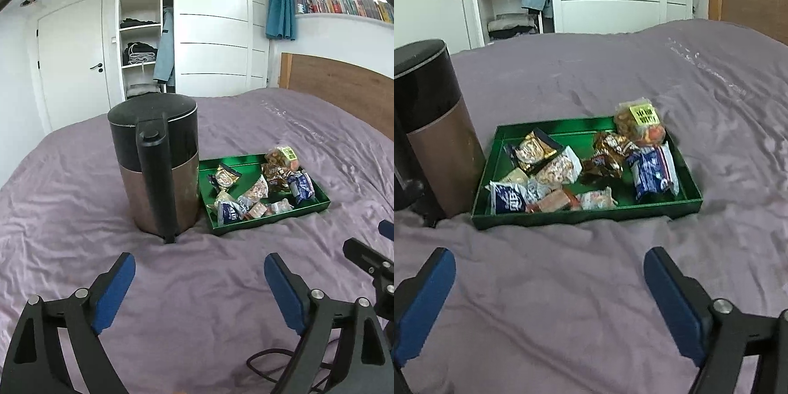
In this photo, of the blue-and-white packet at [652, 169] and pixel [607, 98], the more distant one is pixel [607, 98].
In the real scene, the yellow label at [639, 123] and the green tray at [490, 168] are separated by 9.2 in, point to point.
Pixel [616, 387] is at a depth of 7.3 in.
